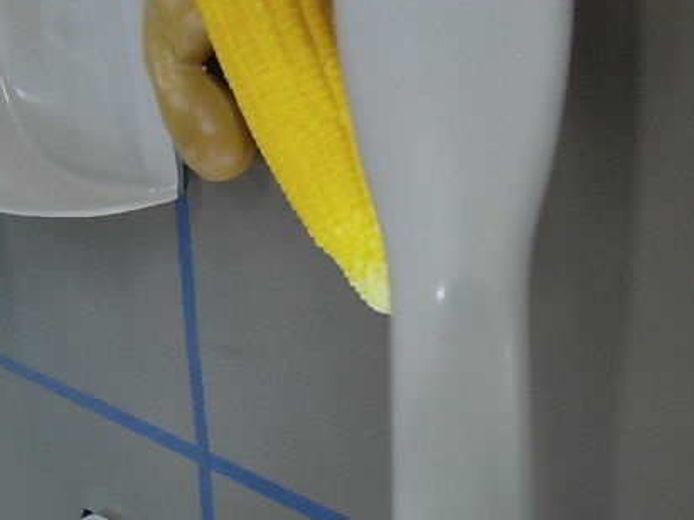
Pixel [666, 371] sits 24.1 cm from the camera.
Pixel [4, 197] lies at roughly 40.2 cm from the camera.
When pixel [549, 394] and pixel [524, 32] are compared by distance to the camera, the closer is pixel [524, 32].
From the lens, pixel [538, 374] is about 27.3 cm away.
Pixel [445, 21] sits 12.7 cm from the camera.
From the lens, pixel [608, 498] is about 26.5 cm away.
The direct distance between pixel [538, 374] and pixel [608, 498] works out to 4.9 cm.
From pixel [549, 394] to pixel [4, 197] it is 28.7 cm.
